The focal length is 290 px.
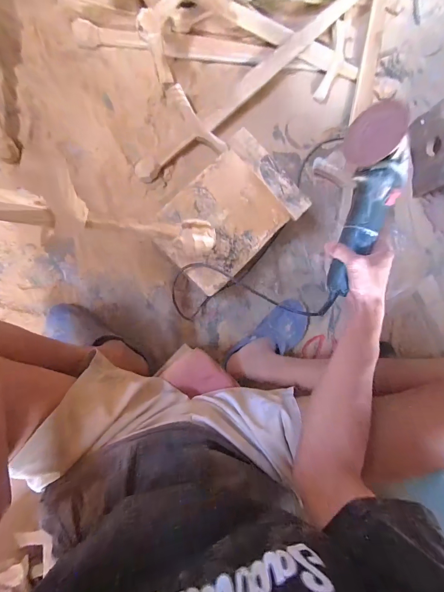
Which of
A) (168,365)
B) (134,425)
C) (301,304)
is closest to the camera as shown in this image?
(134,425)

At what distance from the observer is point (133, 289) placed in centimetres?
78.8

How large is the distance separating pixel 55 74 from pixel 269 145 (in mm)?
592

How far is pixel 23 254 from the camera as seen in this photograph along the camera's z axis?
2.376 feet

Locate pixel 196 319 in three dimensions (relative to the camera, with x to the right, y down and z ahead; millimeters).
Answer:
(-71, 65, 803)

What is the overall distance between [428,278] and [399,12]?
86.7 centimetres

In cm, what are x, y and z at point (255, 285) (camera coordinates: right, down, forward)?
(9.5, -3.1, 82.8)

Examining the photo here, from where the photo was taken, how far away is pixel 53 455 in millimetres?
388

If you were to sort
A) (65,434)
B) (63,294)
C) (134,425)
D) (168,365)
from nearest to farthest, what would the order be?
(65,434), (134,425), (168,365), (63,294)

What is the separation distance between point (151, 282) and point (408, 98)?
1030 millimetres

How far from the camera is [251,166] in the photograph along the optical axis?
65.4cm

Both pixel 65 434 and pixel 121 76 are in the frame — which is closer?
pixel 65 434

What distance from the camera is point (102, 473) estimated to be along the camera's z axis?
38.8 centimetres

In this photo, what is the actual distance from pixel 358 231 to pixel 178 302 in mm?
479

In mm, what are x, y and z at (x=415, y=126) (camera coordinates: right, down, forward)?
(589, -516, 881)

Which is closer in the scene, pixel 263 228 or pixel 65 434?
pixel 65 434

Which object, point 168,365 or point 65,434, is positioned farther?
point 168,365

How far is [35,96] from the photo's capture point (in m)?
0.736

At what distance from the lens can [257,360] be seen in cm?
69.1

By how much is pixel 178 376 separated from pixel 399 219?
856mm

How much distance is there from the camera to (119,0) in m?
0.766

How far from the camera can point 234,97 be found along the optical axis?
2.657ft

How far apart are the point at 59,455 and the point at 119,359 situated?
0.895 feet
